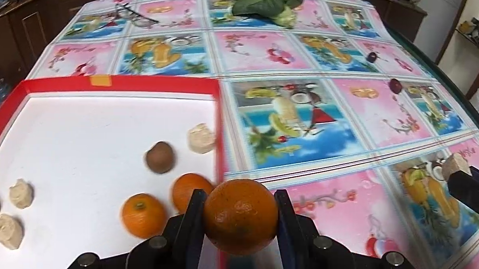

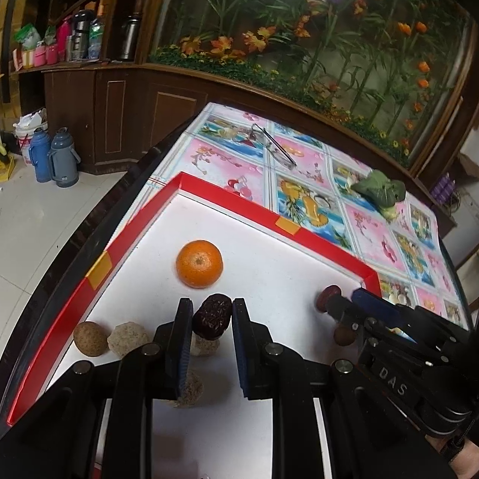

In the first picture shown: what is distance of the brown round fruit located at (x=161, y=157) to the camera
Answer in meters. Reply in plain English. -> That's 0.176 m.
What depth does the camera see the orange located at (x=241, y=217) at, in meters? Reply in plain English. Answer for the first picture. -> It's about 0.094 m away.
